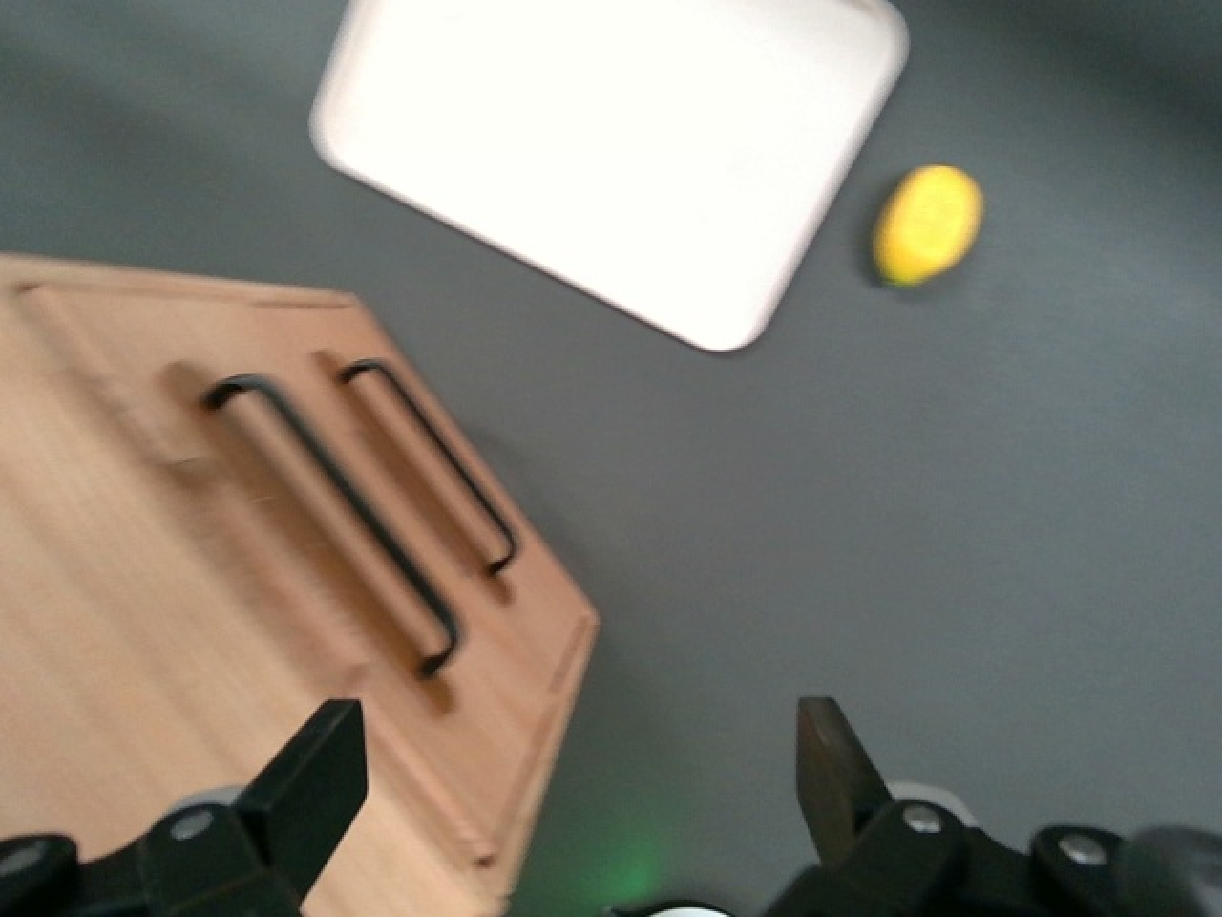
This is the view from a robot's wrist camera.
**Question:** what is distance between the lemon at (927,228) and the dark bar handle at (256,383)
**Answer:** Somewhere around 430 millimetres.

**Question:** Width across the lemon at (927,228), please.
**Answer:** Best guess: 63 millimetres.

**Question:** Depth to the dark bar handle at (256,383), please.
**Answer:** 333 millimetres.

